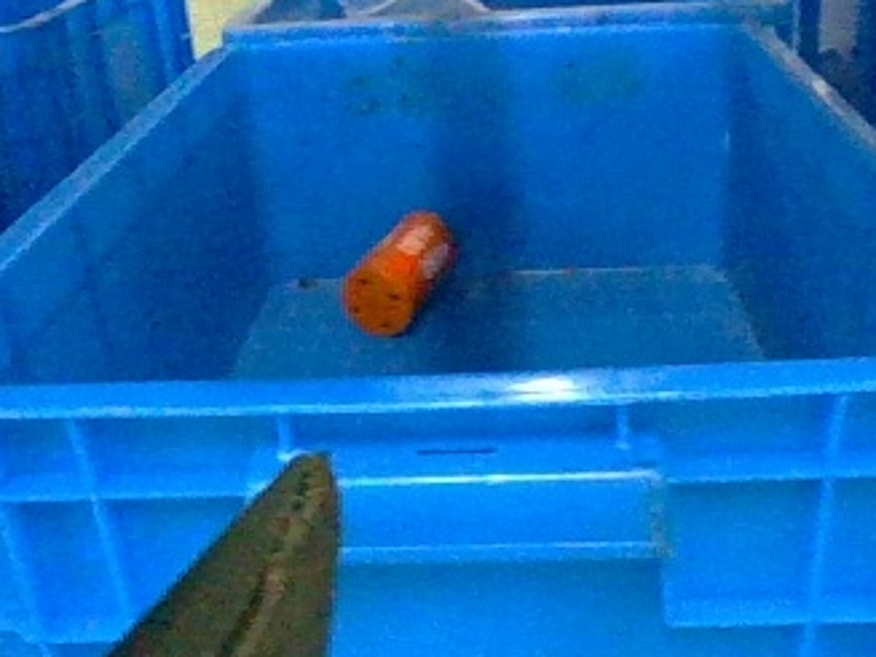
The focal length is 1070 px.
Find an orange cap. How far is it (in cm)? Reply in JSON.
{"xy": [397, 272], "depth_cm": 60.3}
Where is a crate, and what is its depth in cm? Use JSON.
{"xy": [499, 561], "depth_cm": 28.1}
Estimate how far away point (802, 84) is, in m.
0.50
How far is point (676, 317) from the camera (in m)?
0.64
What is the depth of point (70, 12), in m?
0.80
